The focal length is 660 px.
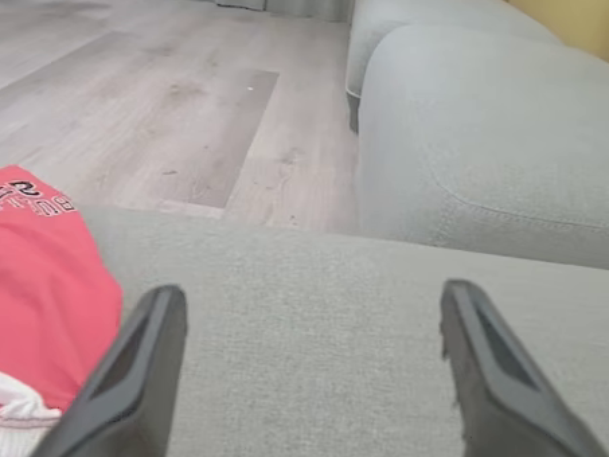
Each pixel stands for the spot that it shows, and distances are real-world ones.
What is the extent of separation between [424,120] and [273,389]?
66.0 centimetres

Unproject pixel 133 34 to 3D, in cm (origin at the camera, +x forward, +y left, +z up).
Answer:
(269.4, 69.4, 79.0)

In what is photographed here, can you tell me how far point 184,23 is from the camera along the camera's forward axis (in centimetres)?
305.7

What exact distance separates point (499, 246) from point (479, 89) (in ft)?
1.333

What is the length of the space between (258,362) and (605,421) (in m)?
0.169

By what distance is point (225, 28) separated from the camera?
3068mm

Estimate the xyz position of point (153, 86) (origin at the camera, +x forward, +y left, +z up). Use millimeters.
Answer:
(2055, 467, 440)

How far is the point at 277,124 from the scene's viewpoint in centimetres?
190.5

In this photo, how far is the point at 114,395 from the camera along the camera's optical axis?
80 mm

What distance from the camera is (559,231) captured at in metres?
0.665

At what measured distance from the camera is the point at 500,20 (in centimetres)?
190.5

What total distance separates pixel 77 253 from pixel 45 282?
0.044 meters

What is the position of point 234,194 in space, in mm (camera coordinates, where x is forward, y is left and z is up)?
(1425, 151, 73)

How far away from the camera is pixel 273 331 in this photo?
350 mm

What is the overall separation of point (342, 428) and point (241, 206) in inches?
43.18

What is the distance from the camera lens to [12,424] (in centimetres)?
23.0

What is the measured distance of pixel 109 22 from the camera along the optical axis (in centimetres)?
287.2
